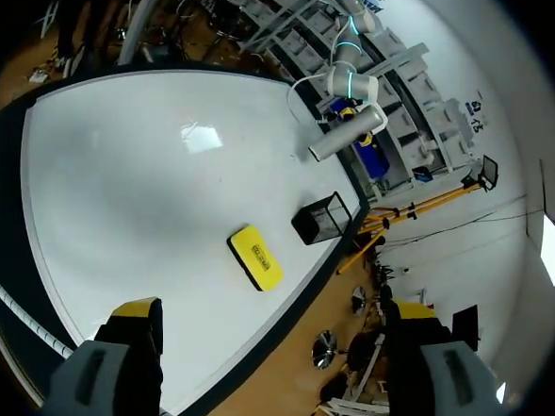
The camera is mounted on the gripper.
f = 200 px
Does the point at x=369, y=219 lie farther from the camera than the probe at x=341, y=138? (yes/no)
yes

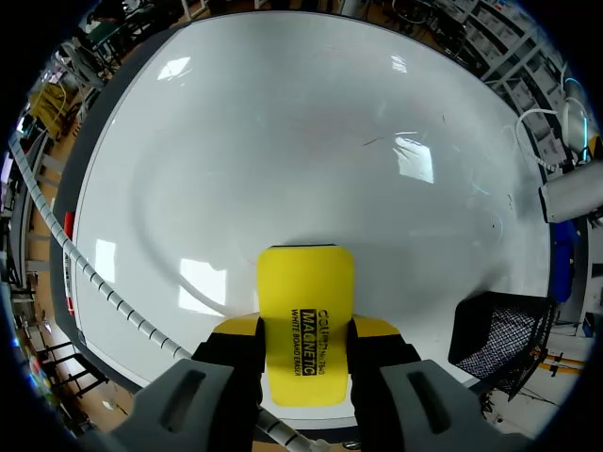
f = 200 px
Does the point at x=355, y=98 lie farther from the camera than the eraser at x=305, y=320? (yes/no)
yes

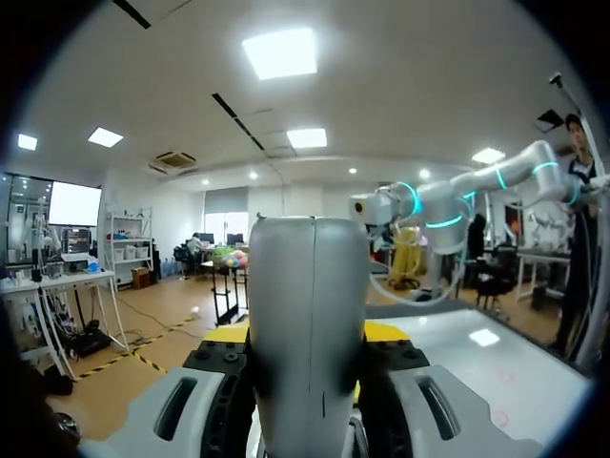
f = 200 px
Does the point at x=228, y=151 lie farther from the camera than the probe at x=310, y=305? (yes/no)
yes

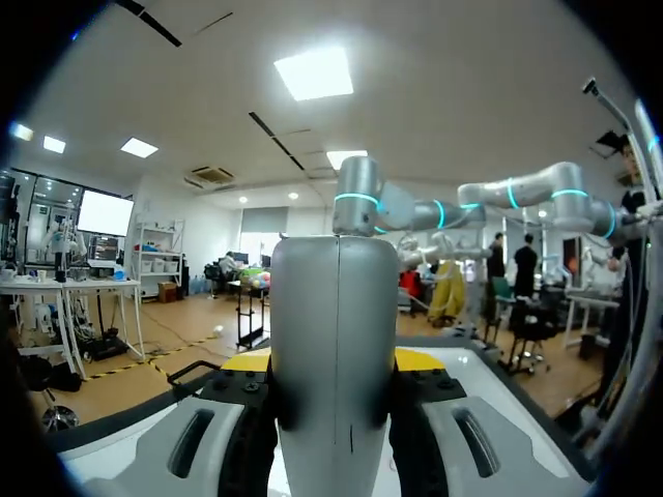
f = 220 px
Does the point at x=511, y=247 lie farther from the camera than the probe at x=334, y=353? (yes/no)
yes

